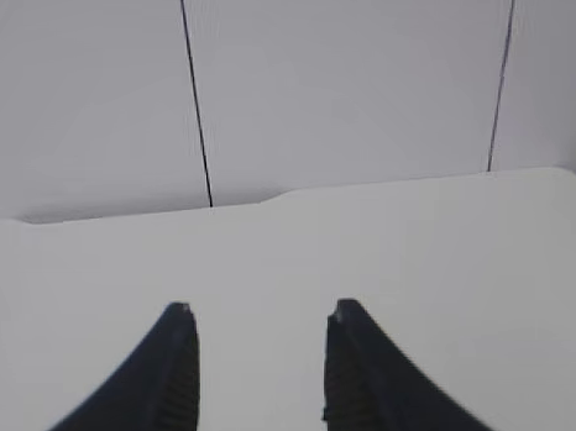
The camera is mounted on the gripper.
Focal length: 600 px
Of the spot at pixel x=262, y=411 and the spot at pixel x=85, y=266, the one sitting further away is the spot at pixel x=85, y=266.
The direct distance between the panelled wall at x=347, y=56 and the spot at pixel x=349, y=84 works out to 4 cm.
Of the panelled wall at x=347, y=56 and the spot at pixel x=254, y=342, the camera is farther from the panelled wall at x=347, y=56.
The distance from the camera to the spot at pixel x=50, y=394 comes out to 59 cm.
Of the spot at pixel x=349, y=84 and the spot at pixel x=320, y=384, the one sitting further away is the spot at pixel x=349, y=84.
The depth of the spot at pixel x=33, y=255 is 78 cm.
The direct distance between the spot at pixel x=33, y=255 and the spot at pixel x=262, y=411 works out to 40 cm.
